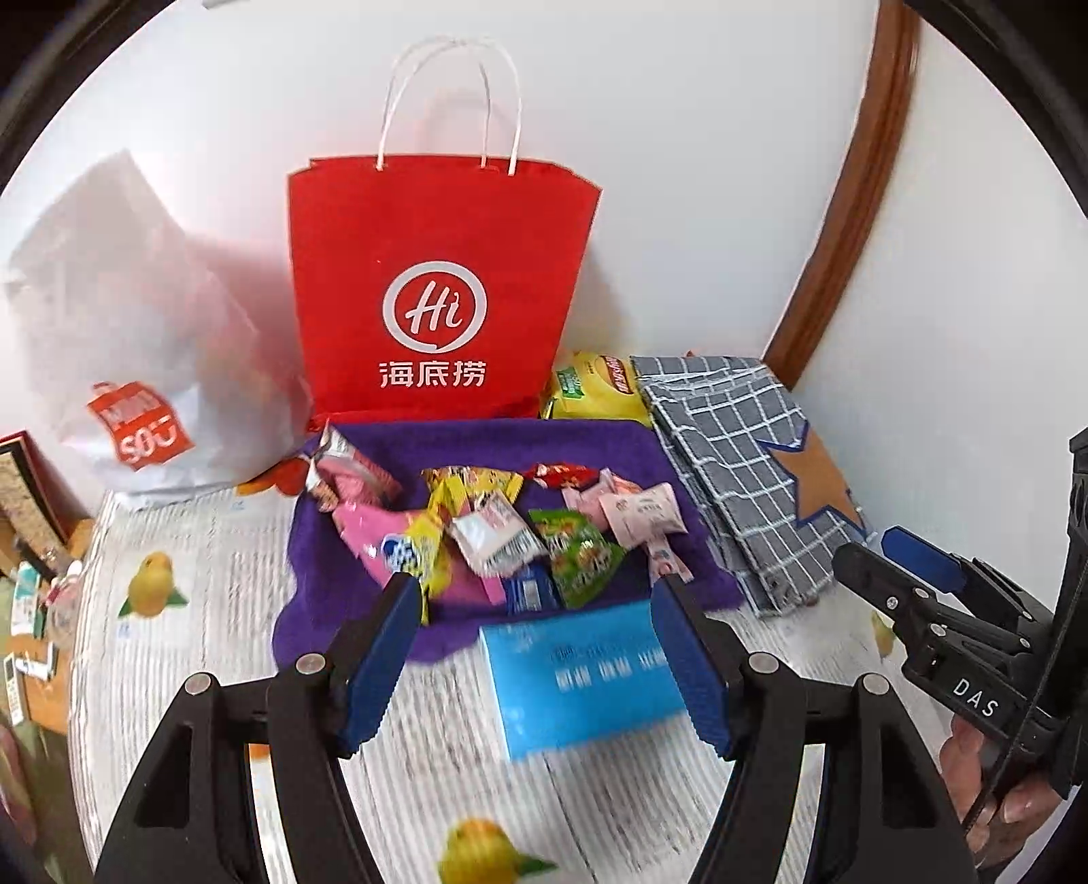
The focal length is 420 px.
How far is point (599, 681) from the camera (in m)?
0.233
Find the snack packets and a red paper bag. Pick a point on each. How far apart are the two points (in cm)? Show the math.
Snack packets: at (516, 533), depth ~ 31.4 cm
Red paper bag: at (436, 292), depth ~ 29.7 cm
Offset across the image ~ 19.6 cm
Depth offset = 31.4 - 29.7 = 1.7 cm
Total distance = sqrt(offset across the image**2 + depth offset**2) = sqrt(19.6**2 + 1.7**2) = 19.7 cm
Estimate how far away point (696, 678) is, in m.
0.081
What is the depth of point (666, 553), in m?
0.357
